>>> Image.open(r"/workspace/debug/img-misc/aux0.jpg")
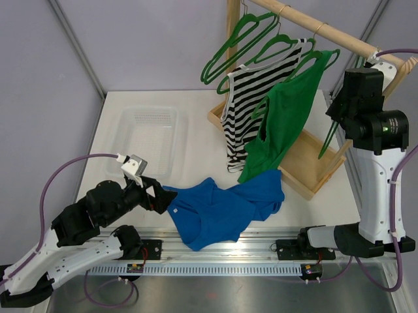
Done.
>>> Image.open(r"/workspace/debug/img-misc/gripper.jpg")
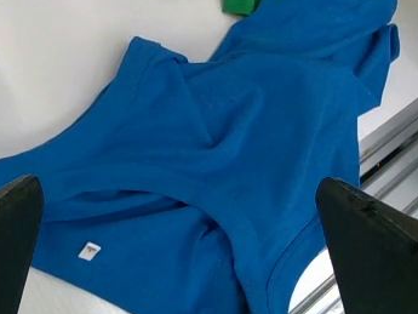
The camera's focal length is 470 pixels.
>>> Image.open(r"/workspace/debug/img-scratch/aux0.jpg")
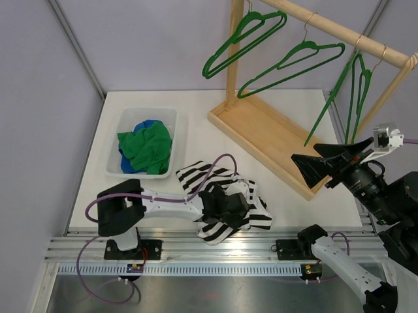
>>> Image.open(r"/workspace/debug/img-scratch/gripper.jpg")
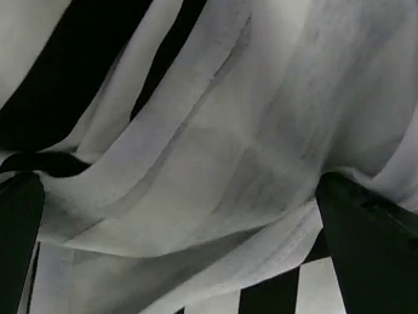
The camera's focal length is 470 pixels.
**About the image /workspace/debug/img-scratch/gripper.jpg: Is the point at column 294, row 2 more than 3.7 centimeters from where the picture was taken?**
yes

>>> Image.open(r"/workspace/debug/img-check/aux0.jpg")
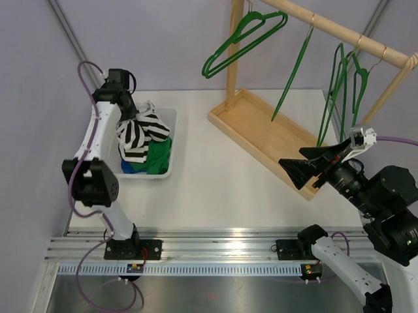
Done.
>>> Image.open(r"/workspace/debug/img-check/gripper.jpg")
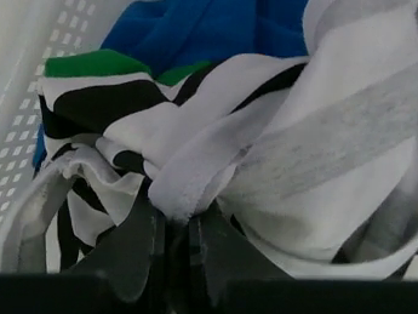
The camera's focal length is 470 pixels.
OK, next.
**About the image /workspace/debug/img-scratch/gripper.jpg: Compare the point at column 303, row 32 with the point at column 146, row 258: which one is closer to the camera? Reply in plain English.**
The point at column 303, row 32 is the nearer one.

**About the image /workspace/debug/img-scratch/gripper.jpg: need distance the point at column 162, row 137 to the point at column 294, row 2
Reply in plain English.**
I'd say 4.7 centimeters.

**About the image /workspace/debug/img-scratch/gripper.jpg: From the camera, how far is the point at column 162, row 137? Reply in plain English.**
The point at column 162, row 137 sits about 11.9 centimeters away.

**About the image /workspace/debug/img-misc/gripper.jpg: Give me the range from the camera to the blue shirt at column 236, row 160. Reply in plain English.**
Around 41.2 centimeters.

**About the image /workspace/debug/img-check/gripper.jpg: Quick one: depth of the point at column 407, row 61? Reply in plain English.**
It's 14.5 centimeters away.

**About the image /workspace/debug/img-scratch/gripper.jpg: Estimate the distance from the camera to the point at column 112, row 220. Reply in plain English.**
Somewhere near 12.7 centimeters.

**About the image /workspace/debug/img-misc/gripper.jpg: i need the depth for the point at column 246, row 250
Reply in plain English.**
It's about 39.6 centimeters away.

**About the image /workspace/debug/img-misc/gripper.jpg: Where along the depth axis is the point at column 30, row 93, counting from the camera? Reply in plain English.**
It's about 39.2 centimeters away.

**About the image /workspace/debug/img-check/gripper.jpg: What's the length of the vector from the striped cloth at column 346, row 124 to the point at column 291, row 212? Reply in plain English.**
They're about 2.9 centimeters apart.

